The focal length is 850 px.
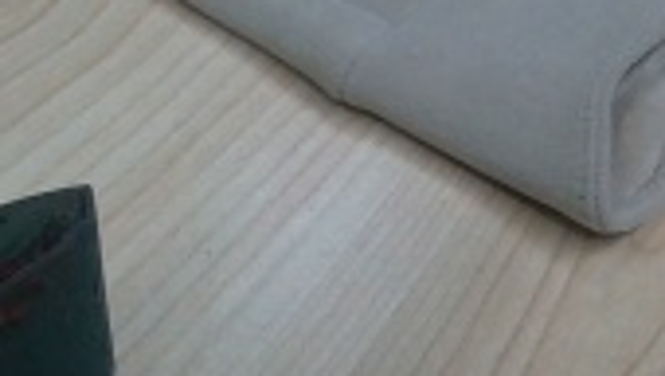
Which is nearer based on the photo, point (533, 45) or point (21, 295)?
point (21, 295)

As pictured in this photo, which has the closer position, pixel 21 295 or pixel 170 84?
pixel 21 295

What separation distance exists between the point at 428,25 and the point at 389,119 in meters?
0.026

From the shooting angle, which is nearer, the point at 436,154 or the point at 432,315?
the point at 432,315

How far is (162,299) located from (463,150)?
59mm

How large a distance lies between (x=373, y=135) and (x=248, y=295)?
0.041 metres

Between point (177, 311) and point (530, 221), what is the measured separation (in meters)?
0.062

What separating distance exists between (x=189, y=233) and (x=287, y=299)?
22 mm

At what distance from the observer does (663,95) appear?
0.546 feet

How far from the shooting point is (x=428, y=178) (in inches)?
6.12

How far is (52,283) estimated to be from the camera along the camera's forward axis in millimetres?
80

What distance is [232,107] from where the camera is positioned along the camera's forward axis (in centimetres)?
16.7

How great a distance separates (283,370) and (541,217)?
0.053 m

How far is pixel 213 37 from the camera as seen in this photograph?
18.0 cm

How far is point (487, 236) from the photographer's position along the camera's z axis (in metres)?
0.147

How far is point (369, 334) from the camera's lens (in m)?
0.136

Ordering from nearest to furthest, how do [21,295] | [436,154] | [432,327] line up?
[21,295] < [432,327] < [436,154]

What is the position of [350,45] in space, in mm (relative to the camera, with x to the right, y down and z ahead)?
(4, -29, 172)

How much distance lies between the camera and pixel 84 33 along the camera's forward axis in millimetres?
181

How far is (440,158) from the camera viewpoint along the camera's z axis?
15.8 cm

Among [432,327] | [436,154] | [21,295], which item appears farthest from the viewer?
[436,154]

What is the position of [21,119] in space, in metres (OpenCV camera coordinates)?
(-0.057, -0.013, 0.166)

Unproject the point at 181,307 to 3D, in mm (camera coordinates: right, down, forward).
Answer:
(-24, 19, 140)
